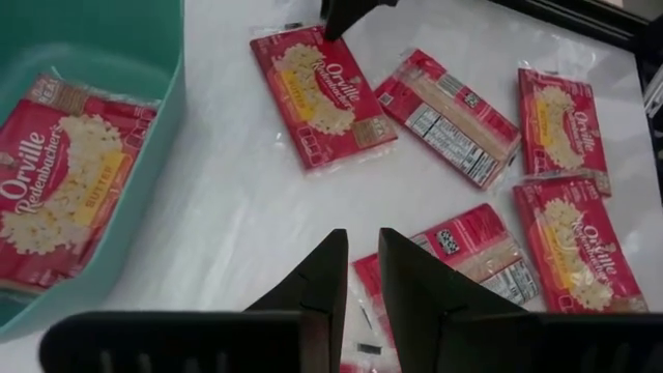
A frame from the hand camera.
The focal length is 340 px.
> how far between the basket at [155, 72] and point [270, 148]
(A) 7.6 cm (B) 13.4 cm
B
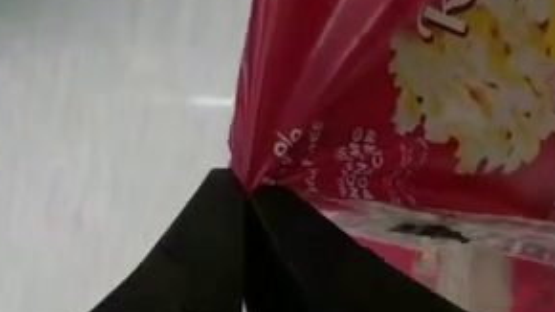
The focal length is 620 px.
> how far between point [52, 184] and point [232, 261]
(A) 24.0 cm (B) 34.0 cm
A
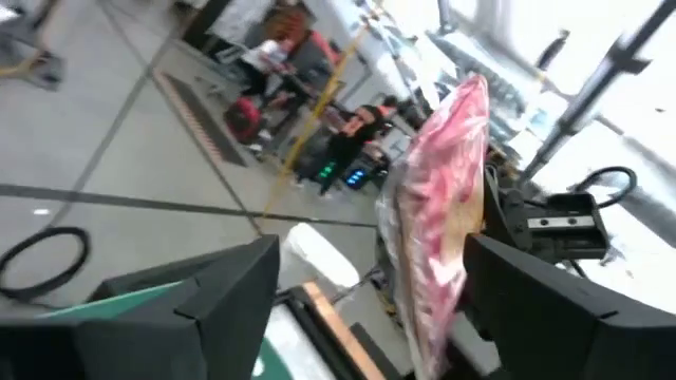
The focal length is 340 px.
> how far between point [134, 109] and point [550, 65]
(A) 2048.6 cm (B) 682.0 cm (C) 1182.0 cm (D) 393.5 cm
D
